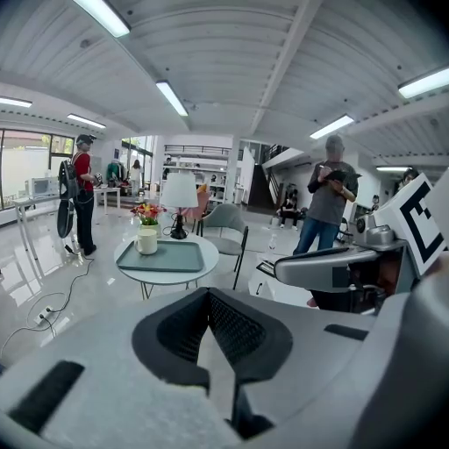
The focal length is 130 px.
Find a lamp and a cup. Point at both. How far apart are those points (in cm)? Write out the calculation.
Lamp: pixel (180, 190), depth ≈ 63.3 cm
Cup: pixel (146, 238), depth ≈ 50.7 cm
Difference in the image plane ≈ 25.0 cm
Depth difference = 63.3 - 50.7 = 12.6 cm
Distance = √(difference in the image plane² + depth difference²) = √(25.0² + 12.6²) = 28.0 cm
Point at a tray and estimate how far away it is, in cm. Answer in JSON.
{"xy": [174, 256], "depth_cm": 55.5}
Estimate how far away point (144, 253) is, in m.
0.520
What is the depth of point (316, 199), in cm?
108.1
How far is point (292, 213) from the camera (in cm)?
387.8
